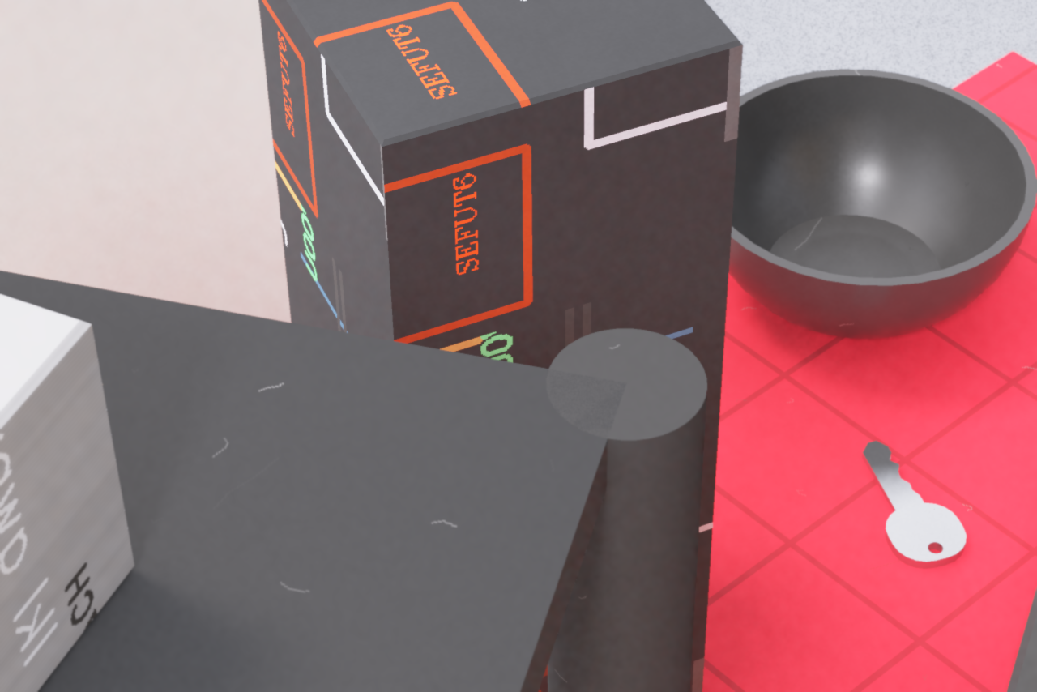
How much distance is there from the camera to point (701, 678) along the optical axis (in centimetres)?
57.9

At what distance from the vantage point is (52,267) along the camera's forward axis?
0.848 meters

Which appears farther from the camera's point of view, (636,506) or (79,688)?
(636,506)

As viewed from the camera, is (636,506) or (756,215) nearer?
(636,506)

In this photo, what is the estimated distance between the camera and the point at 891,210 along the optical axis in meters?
0.715

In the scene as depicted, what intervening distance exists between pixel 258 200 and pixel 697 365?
24.71 inches

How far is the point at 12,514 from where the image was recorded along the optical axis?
23.7 cm

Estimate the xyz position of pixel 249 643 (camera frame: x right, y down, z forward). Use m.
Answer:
(-0.028, 0.031, 0.258)

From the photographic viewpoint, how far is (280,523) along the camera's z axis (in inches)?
10.66

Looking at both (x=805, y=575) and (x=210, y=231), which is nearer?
(x=805, y=575)

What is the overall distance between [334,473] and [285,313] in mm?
675

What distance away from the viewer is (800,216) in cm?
71.5

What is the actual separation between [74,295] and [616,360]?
0.067 metres

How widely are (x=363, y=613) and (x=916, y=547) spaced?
1.254 feet

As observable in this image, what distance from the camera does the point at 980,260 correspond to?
25.47 inches

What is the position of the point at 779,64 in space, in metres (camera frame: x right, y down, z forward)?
(0.217, -0.234, 2.035)

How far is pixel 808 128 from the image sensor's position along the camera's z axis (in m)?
0.714
